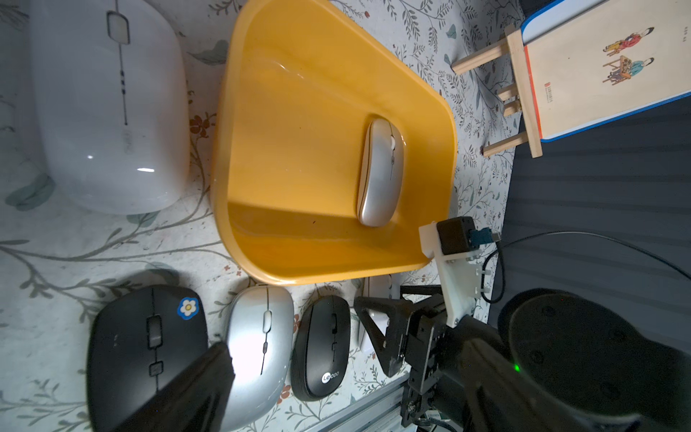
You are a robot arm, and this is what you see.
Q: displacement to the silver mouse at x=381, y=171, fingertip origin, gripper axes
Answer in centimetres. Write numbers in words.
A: Right by four centimetres, then up by one centimetre, then forward by eighteen centimetres
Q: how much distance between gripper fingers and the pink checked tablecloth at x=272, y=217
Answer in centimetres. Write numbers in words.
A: Not found
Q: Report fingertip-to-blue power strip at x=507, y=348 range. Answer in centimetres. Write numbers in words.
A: Not in frame
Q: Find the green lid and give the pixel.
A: Not visible
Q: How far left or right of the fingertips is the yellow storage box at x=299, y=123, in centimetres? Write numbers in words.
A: Left by four centimetres
